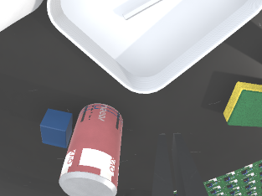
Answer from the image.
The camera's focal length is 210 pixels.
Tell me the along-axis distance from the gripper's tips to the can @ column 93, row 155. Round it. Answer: 3 in
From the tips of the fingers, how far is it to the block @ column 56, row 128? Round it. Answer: 9 in
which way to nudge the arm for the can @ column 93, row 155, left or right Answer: Left
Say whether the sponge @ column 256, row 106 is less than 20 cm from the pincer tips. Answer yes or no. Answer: No
